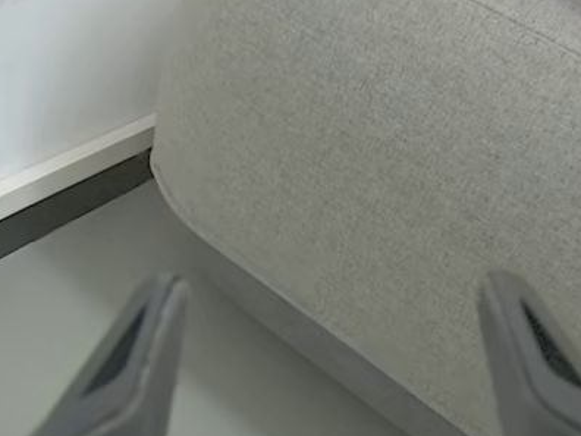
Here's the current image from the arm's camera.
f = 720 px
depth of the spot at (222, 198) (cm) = 47.2
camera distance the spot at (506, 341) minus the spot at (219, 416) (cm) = -43.9
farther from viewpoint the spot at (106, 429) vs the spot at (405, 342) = spot at (405, 342)
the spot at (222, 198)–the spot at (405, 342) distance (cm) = 15.1
